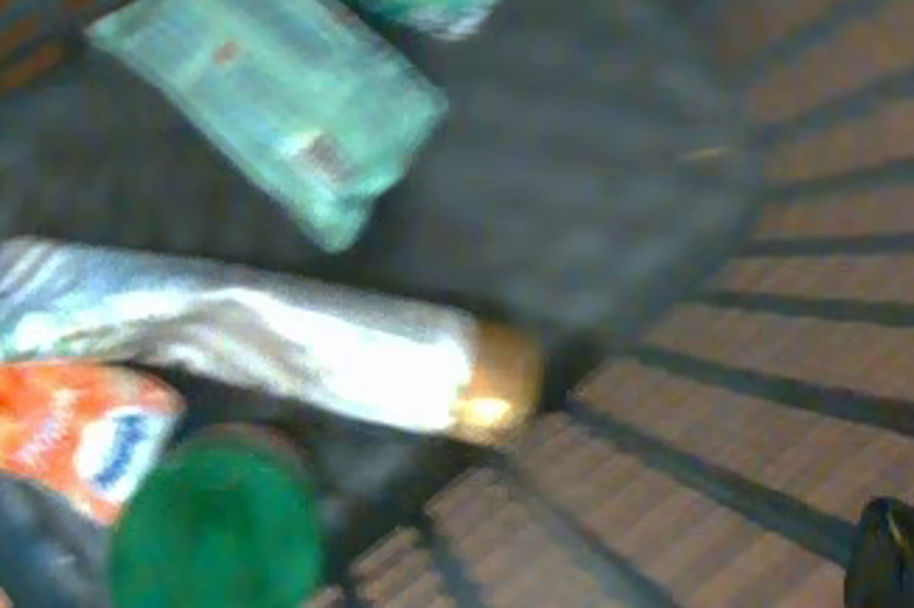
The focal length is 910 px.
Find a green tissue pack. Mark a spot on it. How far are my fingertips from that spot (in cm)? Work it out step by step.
Where the fingertips would meet: at (399, 557), depth ≈ 9.5 cm
Green tissue pack: at (301, 93), depth ≈ 34.9 cm
Forward = object depth − fingertip depth = 34.9 − 9.5 = 25.4 cm
Right of the fingertips ≈ -4.0 cm
Down from the fingertips ≈ -8.8 cm
Distance = √(forward² + right² + down²) = √(25.4² + (-4.0)² + (-8.8)²) = 27.2 cm
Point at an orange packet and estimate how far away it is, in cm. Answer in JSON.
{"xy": [63, 424], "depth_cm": 33.9}
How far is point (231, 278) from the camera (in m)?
0.333
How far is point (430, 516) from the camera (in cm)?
34.9
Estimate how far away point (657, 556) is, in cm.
22.4
